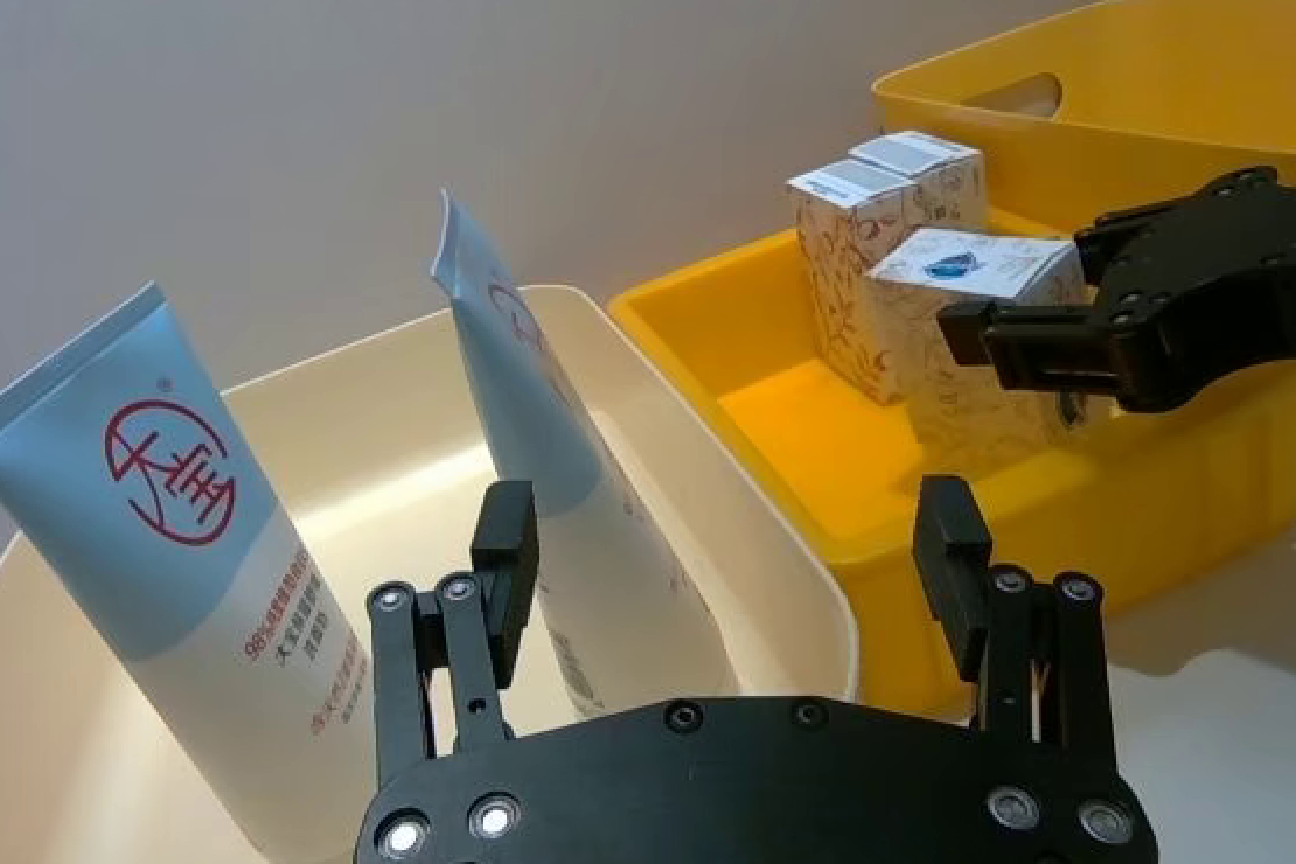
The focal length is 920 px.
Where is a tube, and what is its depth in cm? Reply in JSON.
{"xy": [115, 454], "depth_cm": 20.7}
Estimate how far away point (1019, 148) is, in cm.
39.1
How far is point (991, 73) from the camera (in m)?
0.535
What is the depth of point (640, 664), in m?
0.241
